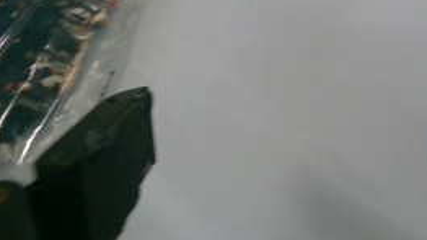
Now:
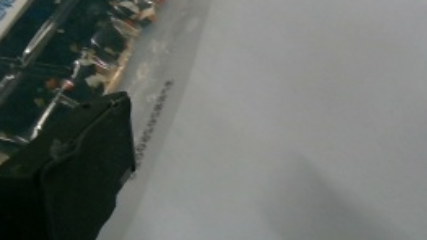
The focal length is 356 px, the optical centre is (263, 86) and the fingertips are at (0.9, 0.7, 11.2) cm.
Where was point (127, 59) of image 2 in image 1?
[81, 60]
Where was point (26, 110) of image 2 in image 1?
out of view
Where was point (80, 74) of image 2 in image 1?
[36, 76]
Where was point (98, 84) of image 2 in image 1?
[54, 84]
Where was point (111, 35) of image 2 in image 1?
[65, 39]
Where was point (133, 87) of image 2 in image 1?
[86, 83]
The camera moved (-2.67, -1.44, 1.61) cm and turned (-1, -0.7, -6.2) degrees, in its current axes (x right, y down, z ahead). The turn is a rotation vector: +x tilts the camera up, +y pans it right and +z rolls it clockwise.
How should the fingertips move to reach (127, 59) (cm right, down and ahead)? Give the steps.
Match in image 1: (81, 60)
Lens distortion: small
Corrected for the turn = (81, 60) rotated by (1, 0.7, 6.2) degrees = (90, 35)
Parallax in x = 90 − 127 = -37 px
Pixels from centre = 90 − 263 = -173 px
Depth = (focal length × move right − pixels from centre × move ahead) / parallax = (356 × (-2.67) − (-173) × 1.61) / (-37) = (-950.52 − (-278.53)) / (-37) = -671.99 / (-37) = 18.2 cm
Right of the camera = (x − centre x) × depth / focal length = (127 − 263) × 18.2 / 356 = -7.0 cm
Down from the camera = (y − centre y) × depth / focal length = (59 − 86) × 18.2 / 356 = -1.4 cm
Offset = (right, down, depth) − fingertips = (-7.0, -1.4, 18.2) − (0.9, 0.7, 11.2) = (-7.9, -2.1, 7.0) cm
Between the fingers? no
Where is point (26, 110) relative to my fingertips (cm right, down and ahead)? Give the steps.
Match in image 1: out of view, so can't triangulate
Depth by eye ≈ 15.2 cm
Right of the camera = (x − centre x) × depth / focal length = (26 − 263) × 15.2 / 356 = -10.1 cm
Down from the camera = (y − centre y) × depth / focal length = (110 − 86) × 15.2 / 356 = 1.0 cm
Offset = (right, down, depth) − fingertips = (-10.1, 1.0, 15.2) − (0.9, 0.7, 11.2) = (-11.0, 0.3, 4.0) cm
Between the fingers? no
